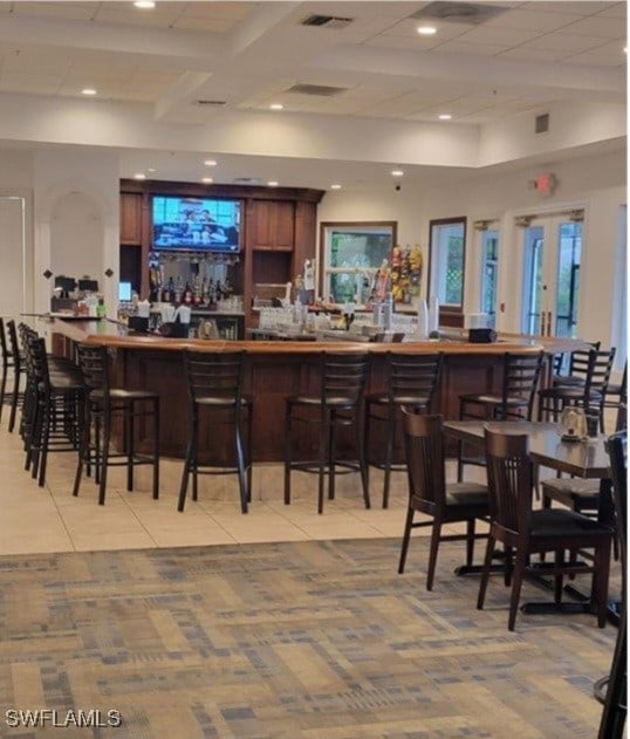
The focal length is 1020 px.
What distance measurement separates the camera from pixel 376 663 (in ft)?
13.4

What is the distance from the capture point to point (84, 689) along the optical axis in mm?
3752

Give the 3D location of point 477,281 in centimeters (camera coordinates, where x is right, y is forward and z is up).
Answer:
(209, 1318, 113)

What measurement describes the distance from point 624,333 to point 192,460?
5.39 metres

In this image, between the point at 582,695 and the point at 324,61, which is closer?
the point at 582,695

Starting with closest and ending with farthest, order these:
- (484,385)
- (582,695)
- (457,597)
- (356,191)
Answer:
1. (582,695)
2. (457,597)
3. (484,385)
4. (356,191)

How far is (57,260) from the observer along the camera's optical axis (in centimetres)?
1280

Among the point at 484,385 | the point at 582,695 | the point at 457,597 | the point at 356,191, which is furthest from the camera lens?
the point at 356,191

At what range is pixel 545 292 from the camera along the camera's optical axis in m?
11.7

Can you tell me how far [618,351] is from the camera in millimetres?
10773

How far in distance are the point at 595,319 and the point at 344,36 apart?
4738 millimetres

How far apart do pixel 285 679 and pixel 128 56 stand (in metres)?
5.72

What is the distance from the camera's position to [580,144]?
10164mm

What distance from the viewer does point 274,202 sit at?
15609 mm

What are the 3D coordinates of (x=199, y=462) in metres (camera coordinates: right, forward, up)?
(-0.81, 7.18, -0.65)

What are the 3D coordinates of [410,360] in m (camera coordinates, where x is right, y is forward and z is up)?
(0.64, 6.91, 0.06)

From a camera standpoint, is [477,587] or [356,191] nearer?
[477,587]

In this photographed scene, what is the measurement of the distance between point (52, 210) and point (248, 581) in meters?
8.51

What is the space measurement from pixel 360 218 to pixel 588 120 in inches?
230

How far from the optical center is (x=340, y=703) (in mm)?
3717

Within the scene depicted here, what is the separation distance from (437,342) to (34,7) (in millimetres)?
3824

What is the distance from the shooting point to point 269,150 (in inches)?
454

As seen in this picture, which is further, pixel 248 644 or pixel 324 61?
pixel 324 61
